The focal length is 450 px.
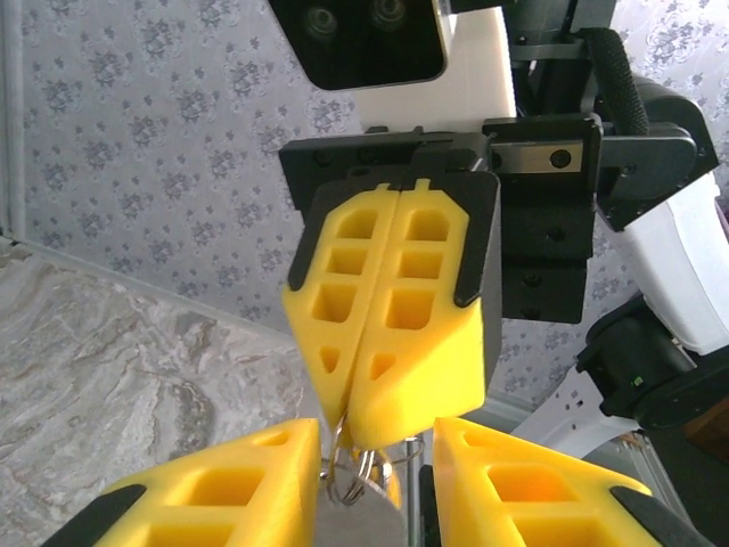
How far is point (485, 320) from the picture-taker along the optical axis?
0.345ft

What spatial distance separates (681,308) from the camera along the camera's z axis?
31.5cm

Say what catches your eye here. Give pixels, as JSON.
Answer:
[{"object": "keyring", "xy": [355, 465]}]

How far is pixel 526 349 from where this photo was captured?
0.83 m

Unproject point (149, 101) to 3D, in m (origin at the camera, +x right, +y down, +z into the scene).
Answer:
(-0.302, -0.236, 0.608)

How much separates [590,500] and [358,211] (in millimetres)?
86

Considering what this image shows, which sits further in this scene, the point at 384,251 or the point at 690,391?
the point at 690,391

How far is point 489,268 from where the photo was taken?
10.7cm

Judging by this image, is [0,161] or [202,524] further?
[0,161]

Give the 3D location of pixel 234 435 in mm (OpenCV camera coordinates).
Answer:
(-180, 214, 589)

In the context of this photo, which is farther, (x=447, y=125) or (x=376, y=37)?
(x=447, y=125)

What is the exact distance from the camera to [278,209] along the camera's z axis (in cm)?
69.3

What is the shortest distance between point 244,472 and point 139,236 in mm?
761

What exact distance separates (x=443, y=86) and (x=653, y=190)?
0.445 ft

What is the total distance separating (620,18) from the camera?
521 mm

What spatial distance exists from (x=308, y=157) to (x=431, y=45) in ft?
0.18

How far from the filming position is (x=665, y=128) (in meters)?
0.20

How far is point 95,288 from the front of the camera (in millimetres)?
670
